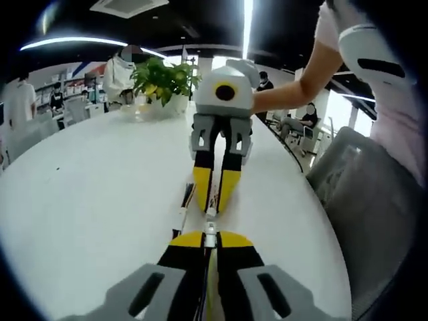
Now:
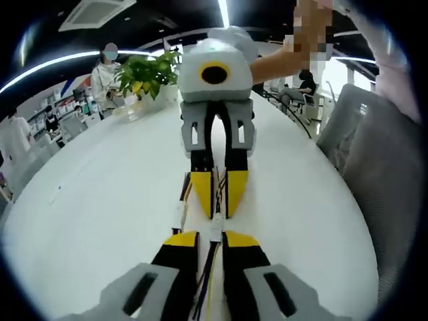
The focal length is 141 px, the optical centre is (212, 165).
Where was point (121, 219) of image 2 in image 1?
[122, 211]
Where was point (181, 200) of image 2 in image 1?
[183, 206]
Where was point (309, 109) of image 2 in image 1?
[306, 141]
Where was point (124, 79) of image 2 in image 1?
[139, 79]
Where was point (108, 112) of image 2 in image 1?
[113, 106]
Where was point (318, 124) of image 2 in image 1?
[313, 156]
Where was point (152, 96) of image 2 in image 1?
[162, 103]
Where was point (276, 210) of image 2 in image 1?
[262, 225]
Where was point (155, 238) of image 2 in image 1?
[154, 233]
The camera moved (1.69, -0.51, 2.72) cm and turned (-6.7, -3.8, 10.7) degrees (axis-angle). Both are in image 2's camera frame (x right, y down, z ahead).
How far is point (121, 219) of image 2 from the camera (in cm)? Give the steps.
Same point in image 1: (122, 211)
Lens distortion: too large to triangulate
Estimated depth ≈ 14.3 cm
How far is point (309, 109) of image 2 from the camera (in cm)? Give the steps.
Same point in image 1: (306, 141)
Lens distortion: too large to triangulate
Estimated depth ≈ 261.4 cm
